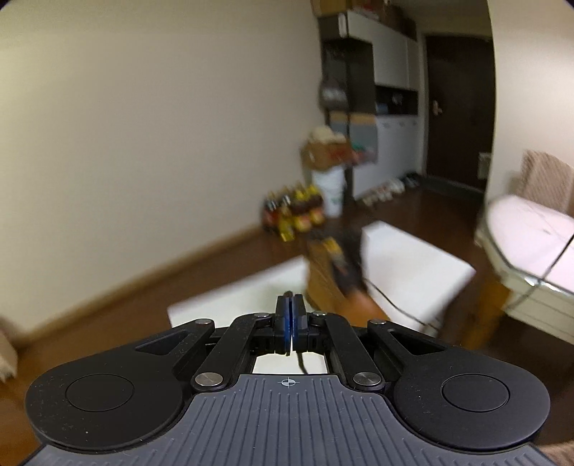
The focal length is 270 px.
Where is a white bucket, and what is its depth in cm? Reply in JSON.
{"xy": [329, 181], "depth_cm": 231.3}
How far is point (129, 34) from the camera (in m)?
1.130
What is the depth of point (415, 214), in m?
2.403
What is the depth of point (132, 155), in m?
1.470
